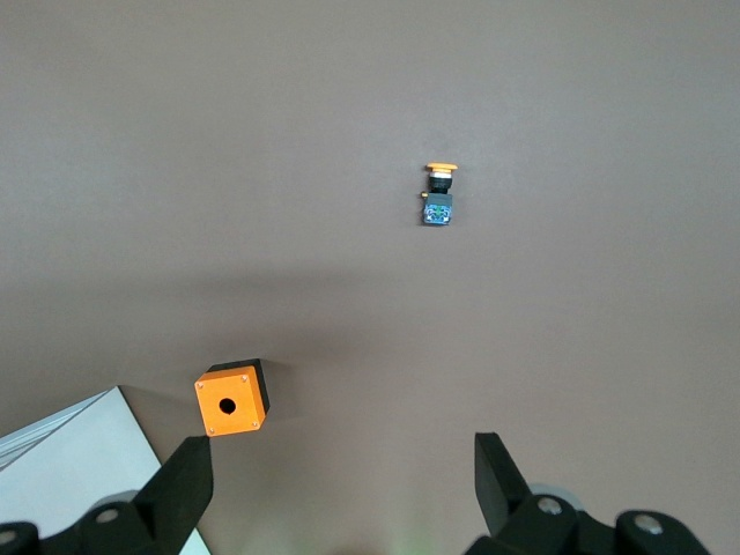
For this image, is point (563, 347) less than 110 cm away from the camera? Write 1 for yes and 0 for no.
1
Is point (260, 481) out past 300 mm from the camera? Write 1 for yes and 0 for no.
1
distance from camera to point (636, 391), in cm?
Roughly 64.5 cm from the viewpoint.
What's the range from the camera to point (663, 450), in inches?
Maybe 26.0 in.
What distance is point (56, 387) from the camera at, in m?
It's roughly 0.647 m from the lens.
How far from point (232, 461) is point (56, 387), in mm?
About 279 mm.
